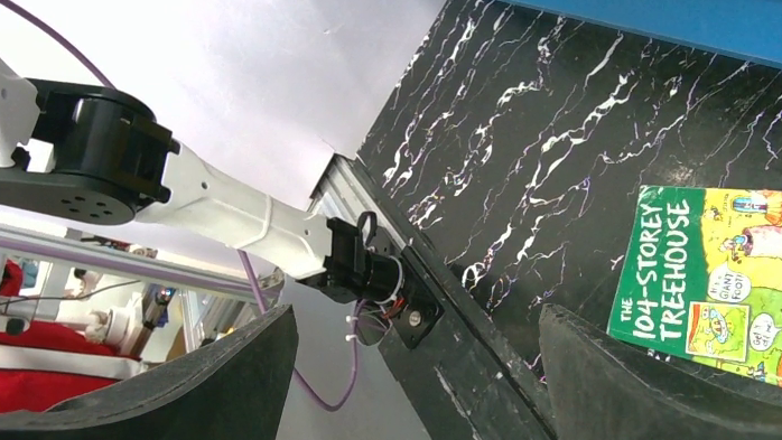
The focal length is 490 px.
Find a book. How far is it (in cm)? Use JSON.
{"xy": [756, 290], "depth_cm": 33.0}
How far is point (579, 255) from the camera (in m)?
0.466
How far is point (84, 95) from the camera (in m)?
0.346
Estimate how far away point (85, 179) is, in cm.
33.6
